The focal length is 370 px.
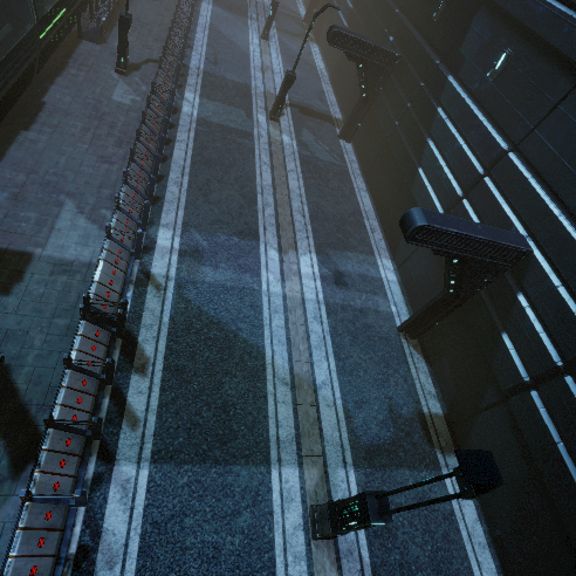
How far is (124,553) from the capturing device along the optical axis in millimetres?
7371

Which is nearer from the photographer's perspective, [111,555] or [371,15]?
[111,555]

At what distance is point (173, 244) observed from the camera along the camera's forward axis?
11878mm

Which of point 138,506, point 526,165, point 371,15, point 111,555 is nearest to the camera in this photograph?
point 111,555

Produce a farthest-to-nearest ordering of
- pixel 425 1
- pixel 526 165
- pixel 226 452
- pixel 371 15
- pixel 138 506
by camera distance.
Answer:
pixel 371 15, pixel 425 1, pixel 526 165, pixel 226 452, pixel 138 506

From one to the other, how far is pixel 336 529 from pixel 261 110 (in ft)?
59.6

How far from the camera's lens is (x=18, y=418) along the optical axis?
7.78 meters

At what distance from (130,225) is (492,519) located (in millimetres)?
12769

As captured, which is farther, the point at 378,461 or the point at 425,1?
the point at 425,1

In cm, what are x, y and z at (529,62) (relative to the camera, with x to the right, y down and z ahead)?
(714, -671, 1097)

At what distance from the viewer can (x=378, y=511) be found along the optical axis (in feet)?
23.5

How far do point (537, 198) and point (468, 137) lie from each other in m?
3.68

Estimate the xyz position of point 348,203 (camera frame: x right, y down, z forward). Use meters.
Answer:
(2.72, -3.94, 17.04)

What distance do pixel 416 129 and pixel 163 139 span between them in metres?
10.1

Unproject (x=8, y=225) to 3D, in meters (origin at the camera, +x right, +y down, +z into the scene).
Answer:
(-7.87, -1.78, 10.01)

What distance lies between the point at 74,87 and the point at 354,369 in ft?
51.0

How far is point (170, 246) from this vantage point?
463 inches

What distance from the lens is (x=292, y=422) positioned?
33.4ft

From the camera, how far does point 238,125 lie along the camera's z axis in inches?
684

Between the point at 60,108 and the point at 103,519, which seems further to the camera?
the point at 60,108

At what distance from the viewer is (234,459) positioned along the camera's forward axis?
907 centimetres

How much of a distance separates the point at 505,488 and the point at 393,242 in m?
9.05

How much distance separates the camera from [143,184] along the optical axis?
1231cm
